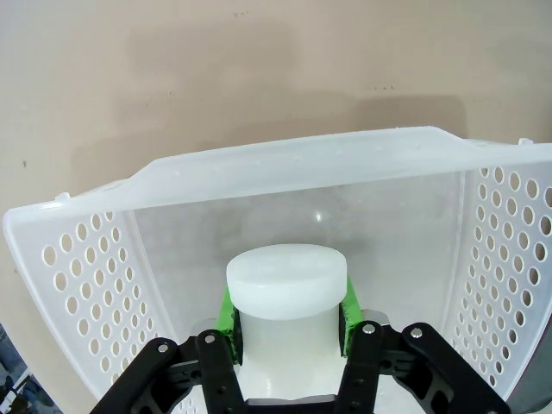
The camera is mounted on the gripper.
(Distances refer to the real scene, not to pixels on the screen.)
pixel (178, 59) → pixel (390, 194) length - 12.1cm
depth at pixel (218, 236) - 15.7cm
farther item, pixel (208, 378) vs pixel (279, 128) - pixel (279, 128)
